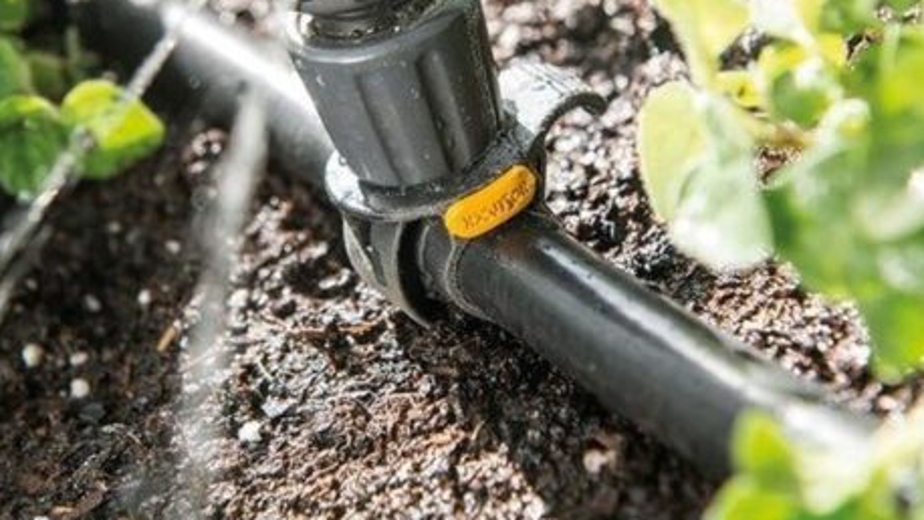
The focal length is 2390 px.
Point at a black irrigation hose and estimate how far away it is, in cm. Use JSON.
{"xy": [501, 263], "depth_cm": 37.9}
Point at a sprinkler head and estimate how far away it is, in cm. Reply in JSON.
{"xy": [402, 59], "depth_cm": 36.3}
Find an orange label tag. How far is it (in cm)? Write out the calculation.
Position in the image: (493, 204)
Edges: (448, 230), (535, 176)
Size in pixels = √((535 - 448)² + (230 - 176)²) = 102 px
Physical size ≈ 1.6 cm
Distance = focal length × physical size / size in pixels = 2390 × 1.6 / 102 = 37.5 cm
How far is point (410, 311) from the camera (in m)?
0.401
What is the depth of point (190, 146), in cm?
47.9
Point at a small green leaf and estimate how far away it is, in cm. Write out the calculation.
Position in the image: (723, 196)
Edges: (721, 97), (723, 271)
Size in pixels = √((723 - 721)² + (271 - 97)²) = 174 px
Physical size ≈ 2.4 cm
Distance = focal length × physical size / size in pixels = 2390 × 2.4 / 174 = 33.0 cm
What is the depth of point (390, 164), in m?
0.379
